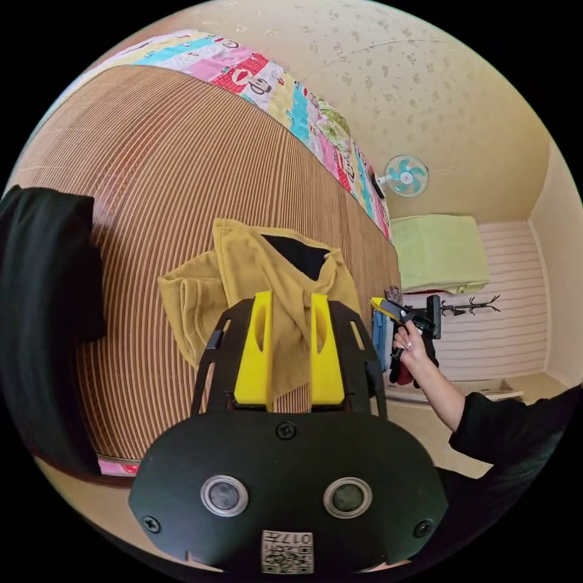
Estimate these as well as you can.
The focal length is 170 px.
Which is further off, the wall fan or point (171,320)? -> wall fan
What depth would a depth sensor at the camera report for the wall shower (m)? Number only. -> not in the image
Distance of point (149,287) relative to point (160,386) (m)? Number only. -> 0.125
